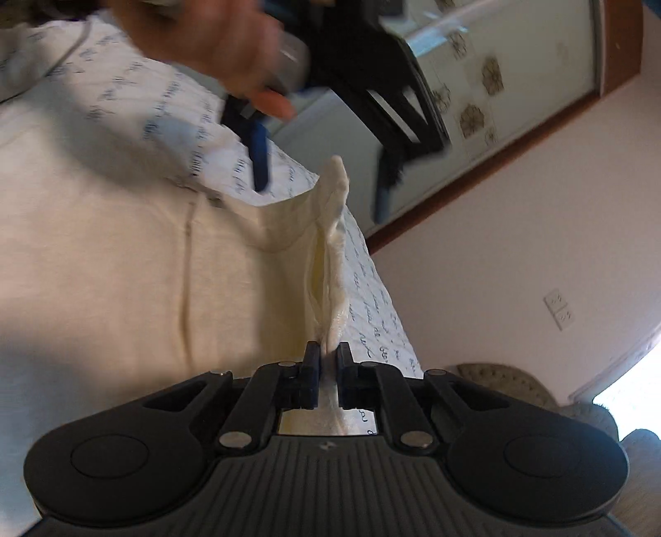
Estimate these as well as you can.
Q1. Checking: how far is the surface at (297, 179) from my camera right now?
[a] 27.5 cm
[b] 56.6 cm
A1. b

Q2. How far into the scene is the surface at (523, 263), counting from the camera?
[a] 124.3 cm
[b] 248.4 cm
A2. a

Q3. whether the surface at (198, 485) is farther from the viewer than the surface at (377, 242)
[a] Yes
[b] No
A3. b

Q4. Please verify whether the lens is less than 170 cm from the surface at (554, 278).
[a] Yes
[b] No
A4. a

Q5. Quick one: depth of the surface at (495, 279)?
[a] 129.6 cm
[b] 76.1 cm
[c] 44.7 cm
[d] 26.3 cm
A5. a

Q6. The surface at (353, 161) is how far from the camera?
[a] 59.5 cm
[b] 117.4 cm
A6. b

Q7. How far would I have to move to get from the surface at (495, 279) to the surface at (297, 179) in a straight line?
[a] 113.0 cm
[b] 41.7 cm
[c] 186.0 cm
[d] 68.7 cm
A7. a

